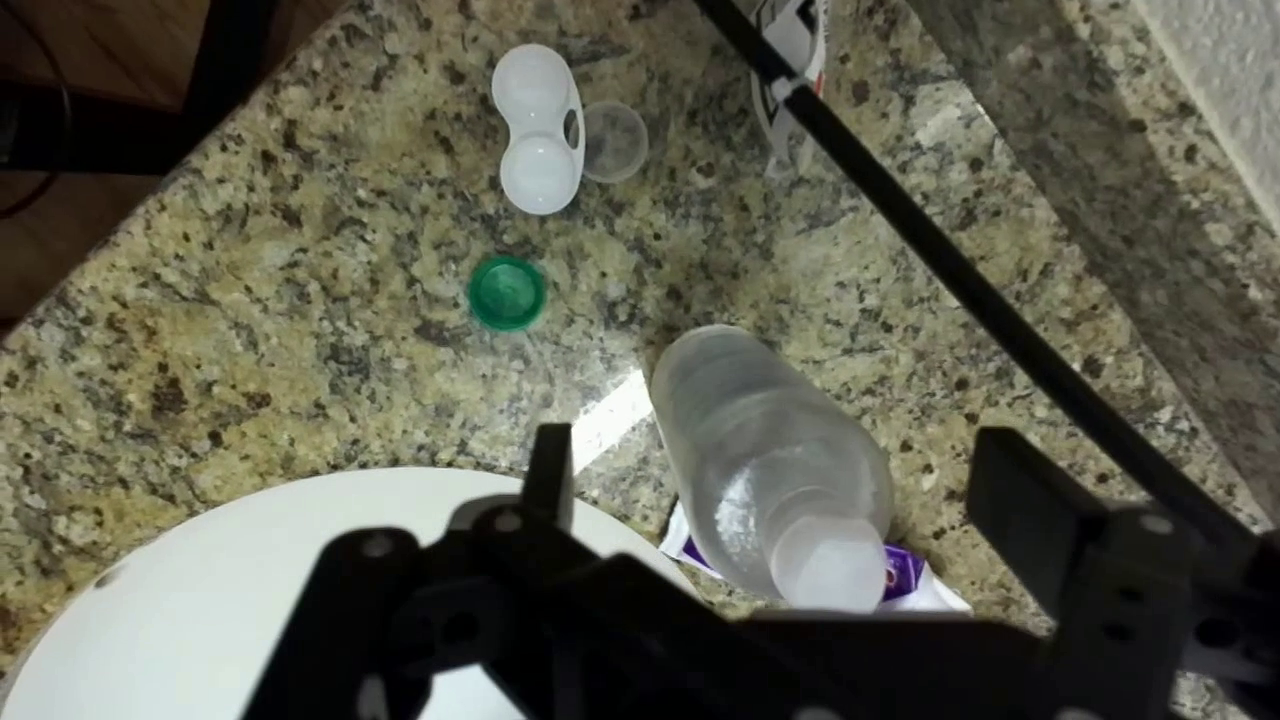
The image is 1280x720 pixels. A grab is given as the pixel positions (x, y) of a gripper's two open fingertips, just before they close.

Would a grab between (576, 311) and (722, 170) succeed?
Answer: No

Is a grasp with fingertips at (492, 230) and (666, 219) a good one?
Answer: No

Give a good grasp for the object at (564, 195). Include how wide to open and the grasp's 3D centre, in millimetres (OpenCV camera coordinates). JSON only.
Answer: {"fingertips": [[473, 89], [663, 153]], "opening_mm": 77, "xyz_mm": [-27, -94, 286]}

